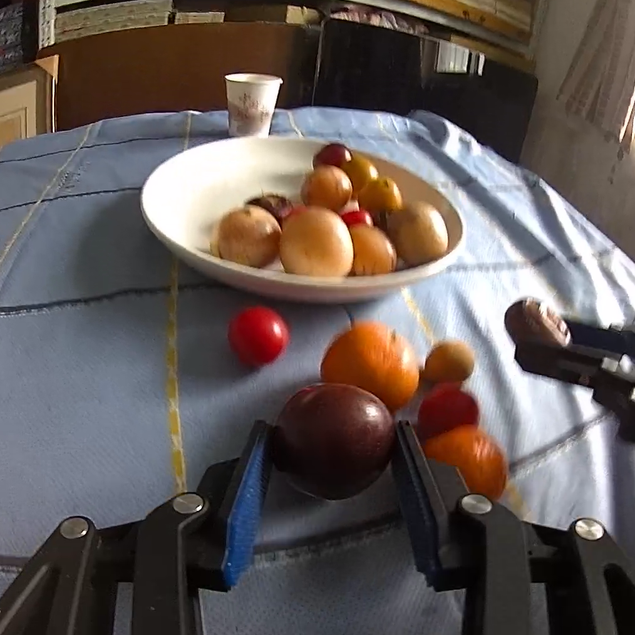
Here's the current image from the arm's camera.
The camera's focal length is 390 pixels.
- What width must the gripper clear to close on the dark red fruit at (334,434)? A rough figure will do. Write numbers in words.
- four centimetres
- What's the minimum gripper opening that fits around the red tomato at (258,332)? A rough figure will do. Write numbers in words.
- three centimetres
- What's the spatial distance between the red tomato at (258,332) and the paper cup at (250,95)? A rough figure will do. Write numbers in words.
- thirty-seven centimetres
